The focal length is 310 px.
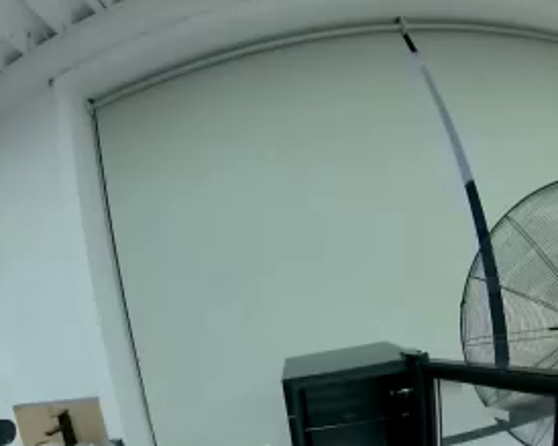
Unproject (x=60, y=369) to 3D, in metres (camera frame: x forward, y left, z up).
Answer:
(1.052, 0.989, -0.603)

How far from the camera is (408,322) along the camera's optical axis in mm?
1289

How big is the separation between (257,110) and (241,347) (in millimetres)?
1119

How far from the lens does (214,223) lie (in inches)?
55.82

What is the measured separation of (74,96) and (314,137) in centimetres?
125.5

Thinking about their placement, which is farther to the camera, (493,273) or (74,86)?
(74,86)

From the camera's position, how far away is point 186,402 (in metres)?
1.200

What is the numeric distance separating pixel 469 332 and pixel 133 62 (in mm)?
2052

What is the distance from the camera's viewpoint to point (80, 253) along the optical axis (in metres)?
1.194

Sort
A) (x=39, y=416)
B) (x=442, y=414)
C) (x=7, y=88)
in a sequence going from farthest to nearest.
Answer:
(x=7, y=88)
(x=39, y=416)
(x=442, y=414)

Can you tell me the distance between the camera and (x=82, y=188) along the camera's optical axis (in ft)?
4.345

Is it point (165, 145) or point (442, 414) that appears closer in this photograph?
point (442, 414)

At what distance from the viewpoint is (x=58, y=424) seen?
2.906 ft

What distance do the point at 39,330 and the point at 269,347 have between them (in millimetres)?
1099

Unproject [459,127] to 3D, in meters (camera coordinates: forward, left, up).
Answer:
(1.525, -0.871, 0.504)

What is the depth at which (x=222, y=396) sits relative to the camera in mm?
1208

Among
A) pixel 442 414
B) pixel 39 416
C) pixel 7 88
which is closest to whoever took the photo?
pixel 442 414

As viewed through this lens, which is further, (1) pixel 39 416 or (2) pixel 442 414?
(1) pixel 39 416

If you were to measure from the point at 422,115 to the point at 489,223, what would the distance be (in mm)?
584

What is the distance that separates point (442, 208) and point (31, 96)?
7.067 feet

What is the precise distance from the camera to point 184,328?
1.292 metres

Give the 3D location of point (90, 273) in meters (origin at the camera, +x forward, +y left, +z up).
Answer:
(1.172, 0.805, -0.176)

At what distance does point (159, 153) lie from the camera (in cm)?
152.2
